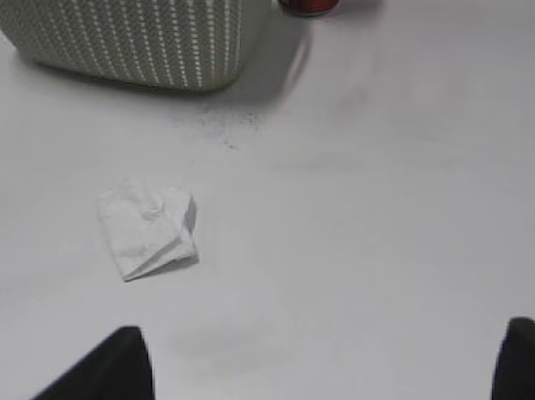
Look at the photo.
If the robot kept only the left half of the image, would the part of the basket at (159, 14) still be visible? yes
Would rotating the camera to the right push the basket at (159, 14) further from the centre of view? yes
